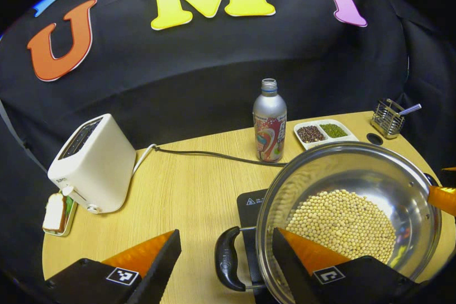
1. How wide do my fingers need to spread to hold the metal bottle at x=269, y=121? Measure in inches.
2.1 inches.
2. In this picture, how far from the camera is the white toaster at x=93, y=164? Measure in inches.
9.5 inches.
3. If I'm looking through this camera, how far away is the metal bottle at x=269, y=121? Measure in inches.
10.3 inches.
